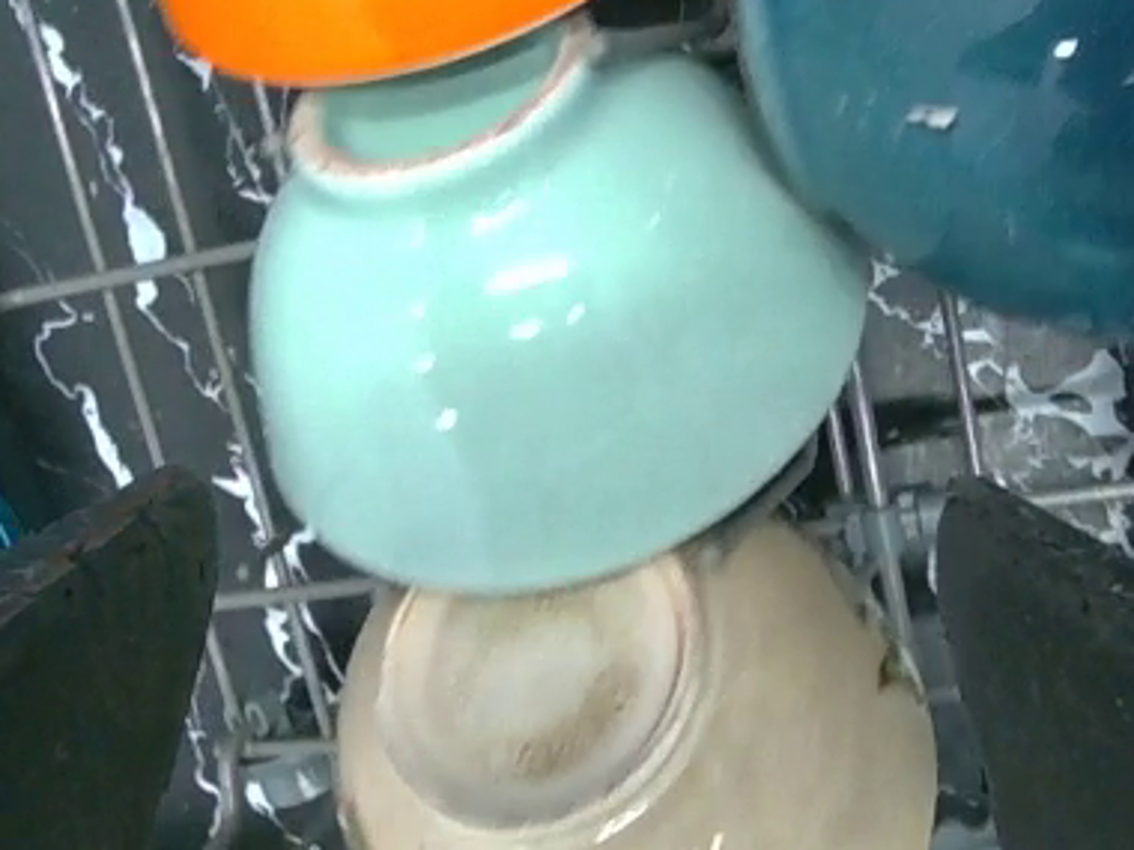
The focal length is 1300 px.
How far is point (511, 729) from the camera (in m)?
0.214
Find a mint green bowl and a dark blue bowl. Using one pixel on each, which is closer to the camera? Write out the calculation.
Mint green bowl: at (556, 299), depth ≈ 20.1 cm
Dark blue bowl: at (998, 111), depth ≈ 16.2 cm
Compare the depths: 16.2 < 20.1
Closer to the camera: dark blue bowl
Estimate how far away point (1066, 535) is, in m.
0.119
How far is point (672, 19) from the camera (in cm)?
21.5
